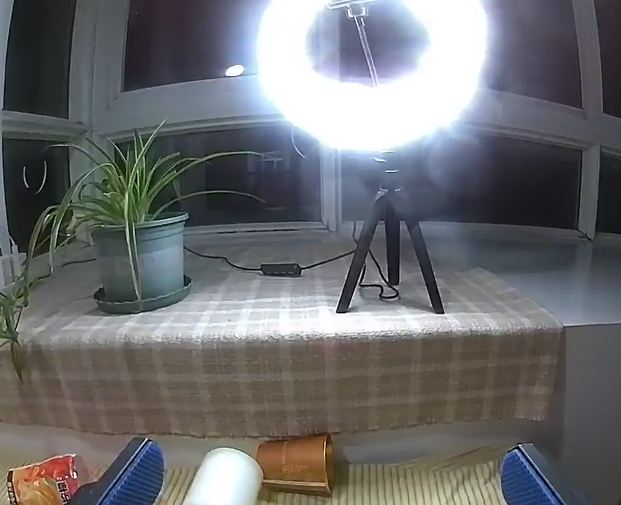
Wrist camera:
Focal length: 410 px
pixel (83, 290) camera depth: 0.61 m
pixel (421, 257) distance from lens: 0.48 m
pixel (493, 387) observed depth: 0.44 m
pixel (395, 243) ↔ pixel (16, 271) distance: 0.67 m
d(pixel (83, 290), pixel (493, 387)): 0.64 m
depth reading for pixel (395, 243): 0.55 m
